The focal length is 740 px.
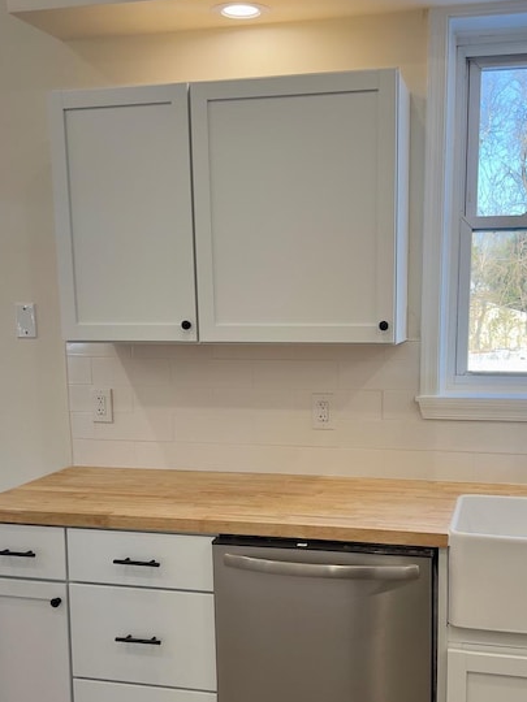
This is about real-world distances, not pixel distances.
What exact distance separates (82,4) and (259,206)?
791 mm

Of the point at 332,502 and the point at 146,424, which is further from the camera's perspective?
the point at 146,424

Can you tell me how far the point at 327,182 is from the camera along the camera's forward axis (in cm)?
223

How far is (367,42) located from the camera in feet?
8.03

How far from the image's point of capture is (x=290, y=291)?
228 centimetres

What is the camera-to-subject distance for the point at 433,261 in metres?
2.41

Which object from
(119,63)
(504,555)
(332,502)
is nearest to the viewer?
(504,555)

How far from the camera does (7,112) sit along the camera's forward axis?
2848mm

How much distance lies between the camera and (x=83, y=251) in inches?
97.1

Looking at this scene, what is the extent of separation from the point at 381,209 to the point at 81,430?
1.39 metres

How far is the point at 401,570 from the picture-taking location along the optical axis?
6.06ft

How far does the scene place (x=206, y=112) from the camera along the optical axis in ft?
7.59

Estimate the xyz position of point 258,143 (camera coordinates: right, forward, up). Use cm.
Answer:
(-1, 228, 61)

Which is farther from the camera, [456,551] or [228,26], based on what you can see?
[228,26]

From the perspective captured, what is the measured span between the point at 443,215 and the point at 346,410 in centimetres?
71

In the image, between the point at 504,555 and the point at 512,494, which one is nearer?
the point at 504,555

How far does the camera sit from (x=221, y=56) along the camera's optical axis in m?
2.58

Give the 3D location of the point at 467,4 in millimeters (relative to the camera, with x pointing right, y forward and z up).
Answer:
(624, 2315, 1047)

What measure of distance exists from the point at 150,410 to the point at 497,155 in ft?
4.91

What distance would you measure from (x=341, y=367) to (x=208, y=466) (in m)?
0.61

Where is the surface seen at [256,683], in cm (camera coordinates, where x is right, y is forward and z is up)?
(-2, 200, -93)

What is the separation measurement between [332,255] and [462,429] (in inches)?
28.7

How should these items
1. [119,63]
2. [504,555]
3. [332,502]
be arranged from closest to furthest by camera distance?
[504,555]
[332,502]
[119,63]
